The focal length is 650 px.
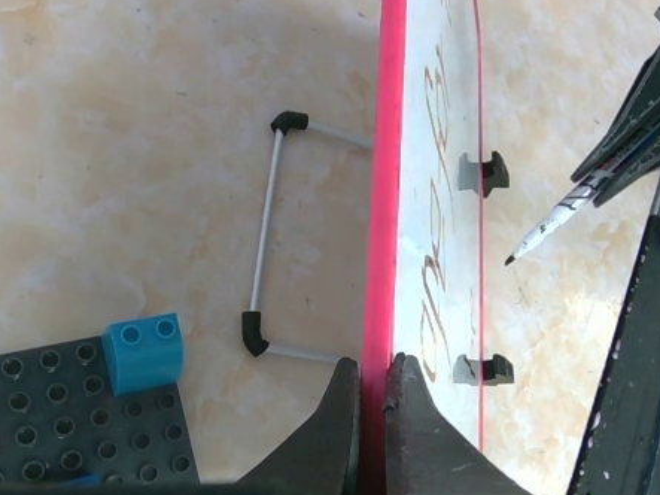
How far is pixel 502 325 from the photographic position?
1.477ft

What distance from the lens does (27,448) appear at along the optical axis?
11.70 inches

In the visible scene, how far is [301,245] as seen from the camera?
1.311 ft

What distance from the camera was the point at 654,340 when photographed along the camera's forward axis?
509 mm

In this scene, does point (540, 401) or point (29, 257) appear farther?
point (540, 401)

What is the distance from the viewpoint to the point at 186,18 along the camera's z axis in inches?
16.25

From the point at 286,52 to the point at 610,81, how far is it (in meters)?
0.326

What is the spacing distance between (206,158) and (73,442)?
0.173 metres

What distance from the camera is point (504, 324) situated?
0.451 meters

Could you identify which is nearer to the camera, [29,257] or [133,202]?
[29,257]

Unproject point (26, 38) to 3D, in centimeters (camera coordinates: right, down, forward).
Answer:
(-16.4, -11.2, 36.7)

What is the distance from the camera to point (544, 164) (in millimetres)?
517

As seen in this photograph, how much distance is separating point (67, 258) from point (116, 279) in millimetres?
26

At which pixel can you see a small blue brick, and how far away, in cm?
(143, 352), 30.4 cm

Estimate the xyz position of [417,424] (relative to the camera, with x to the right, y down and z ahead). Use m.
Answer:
(0.014, 0.029, 0.102)

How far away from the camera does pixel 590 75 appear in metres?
0.579

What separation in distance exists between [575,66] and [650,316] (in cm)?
23.2

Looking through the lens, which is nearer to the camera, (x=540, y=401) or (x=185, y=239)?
(x=185, y=239)
